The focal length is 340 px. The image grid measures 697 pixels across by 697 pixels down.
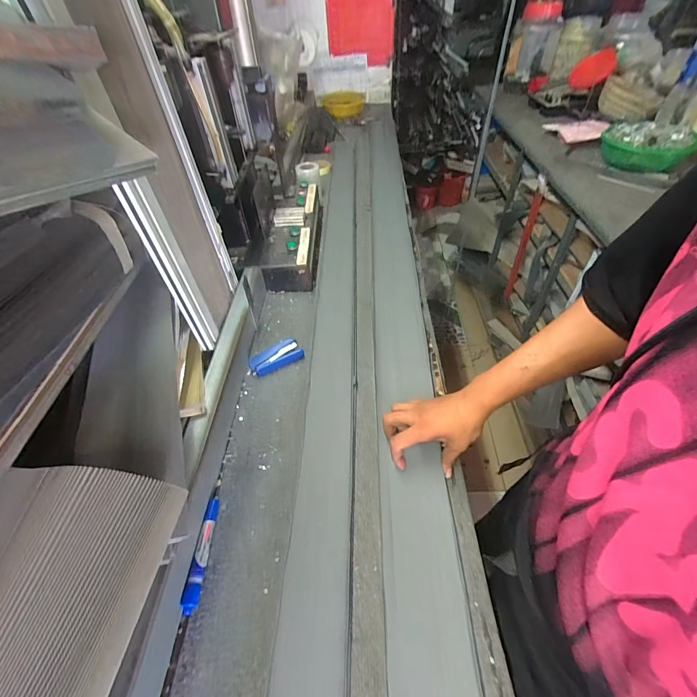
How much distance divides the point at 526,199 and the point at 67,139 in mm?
1464

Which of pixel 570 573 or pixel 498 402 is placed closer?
pixel 570 573

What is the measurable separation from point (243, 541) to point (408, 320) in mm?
747

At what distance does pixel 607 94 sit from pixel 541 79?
45.9 cm

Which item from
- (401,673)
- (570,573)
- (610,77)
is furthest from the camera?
(610,77)

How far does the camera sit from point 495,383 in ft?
1.562

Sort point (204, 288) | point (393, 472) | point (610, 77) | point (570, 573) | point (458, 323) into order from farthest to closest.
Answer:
1. point (458, 323)
2. point (610, 77)
3. point (204, 288)
4. point (393, 472)
5. point (570, 573)

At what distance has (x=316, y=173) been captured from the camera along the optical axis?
1.178 m

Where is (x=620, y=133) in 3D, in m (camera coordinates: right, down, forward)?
(0.758, -0.599, 0.956)

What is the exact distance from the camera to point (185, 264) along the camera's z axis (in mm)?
566

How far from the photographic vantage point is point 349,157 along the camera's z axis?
4.829ft

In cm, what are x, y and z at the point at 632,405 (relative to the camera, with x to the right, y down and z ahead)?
(19.6, 3.9, 23.7)

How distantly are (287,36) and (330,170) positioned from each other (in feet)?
1.980

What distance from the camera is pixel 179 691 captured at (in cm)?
39.5

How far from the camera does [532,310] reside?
129.2 cm

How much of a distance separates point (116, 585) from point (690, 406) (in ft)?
1.470

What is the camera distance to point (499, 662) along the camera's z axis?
402 mm

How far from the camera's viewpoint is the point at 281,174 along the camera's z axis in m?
1.227

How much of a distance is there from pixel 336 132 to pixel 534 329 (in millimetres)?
1253

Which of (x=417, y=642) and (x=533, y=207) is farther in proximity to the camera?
(x=533, y=207)

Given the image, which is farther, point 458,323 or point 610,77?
point 458,323

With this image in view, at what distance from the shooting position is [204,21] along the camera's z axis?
676 mm

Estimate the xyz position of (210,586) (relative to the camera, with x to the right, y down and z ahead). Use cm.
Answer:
(-18.6, 32.0, 46.1)
